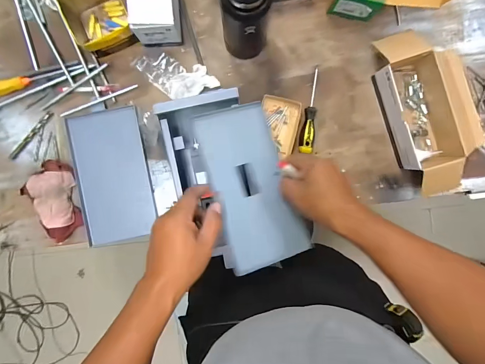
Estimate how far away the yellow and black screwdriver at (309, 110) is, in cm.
63.9
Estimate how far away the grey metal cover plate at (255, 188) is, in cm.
45.7
